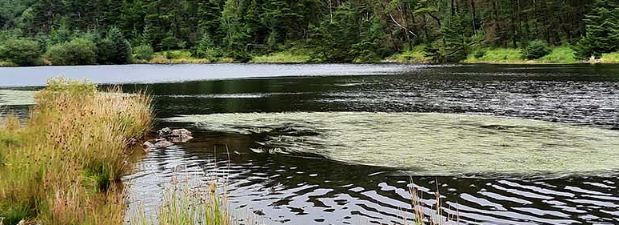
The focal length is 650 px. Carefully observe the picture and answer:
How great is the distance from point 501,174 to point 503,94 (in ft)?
78.5

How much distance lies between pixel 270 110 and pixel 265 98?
864 cm

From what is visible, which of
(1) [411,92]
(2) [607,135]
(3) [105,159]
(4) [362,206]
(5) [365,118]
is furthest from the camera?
(1) [411,92]

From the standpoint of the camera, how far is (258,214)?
37.7ft

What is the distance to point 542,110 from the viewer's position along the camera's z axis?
2748 cm

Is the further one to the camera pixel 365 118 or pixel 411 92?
pixel 411 92

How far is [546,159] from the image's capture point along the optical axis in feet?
51.6

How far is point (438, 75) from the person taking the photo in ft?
202

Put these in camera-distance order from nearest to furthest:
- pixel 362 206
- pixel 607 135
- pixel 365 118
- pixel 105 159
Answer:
pixel 362 206 < pixel 105 159 < pixel 607 135 < pixel 365 118

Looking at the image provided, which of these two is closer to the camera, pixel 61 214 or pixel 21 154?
pixel 61 214

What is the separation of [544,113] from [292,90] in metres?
23.7

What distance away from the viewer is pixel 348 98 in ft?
125

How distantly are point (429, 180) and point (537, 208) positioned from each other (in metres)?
3.03

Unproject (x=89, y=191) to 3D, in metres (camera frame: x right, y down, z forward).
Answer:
(-3.94, 1.43, 12.61)

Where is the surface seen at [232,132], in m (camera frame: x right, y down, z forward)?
(-2.61, 0.69, 23.50)

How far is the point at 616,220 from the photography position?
10.1 metres

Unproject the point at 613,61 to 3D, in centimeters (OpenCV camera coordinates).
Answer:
(3689, -619, 7500)

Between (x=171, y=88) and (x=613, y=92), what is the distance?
106 feet

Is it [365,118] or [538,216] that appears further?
[365,118]

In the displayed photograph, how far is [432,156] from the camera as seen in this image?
1676 centimetres

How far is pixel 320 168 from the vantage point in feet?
51.8

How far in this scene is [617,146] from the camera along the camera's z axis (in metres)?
17.3

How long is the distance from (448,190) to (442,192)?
10.2 inches
